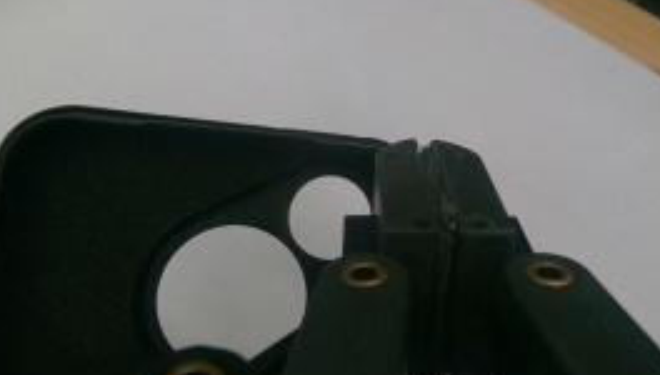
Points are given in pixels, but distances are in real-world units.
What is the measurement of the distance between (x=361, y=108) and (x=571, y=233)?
104mm

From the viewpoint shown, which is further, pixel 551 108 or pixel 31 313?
pixel 551 108

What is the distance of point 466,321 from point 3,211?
6.8 centimetres

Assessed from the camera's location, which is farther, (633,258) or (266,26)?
(266,26)

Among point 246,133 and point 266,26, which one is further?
point 266,26

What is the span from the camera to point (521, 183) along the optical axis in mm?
230

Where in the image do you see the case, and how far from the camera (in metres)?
(73, 266), 0.088 metres

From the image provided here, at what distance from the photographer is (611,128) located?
0.847 feet

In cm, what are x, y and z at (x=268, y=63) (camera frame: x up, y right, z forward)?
(5.7, -2.8, 25.0)

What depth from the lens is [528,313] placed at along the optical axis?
0.191ft

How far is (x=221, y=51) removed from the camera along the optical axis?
0.251m

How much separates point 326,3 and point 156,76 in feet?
0.323

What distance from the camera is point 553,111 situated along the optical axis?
260 millimetres

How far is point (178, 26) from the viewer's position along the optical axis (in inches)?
10.08

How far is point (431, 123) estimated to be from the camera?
243mm

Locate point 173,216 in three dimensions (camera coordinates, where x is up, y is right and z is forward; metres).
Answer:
(-0.004, -0.025, 0.091)

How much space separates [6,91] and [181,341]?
0.126 m

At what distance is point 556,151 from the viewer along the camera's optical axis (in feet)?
0.801
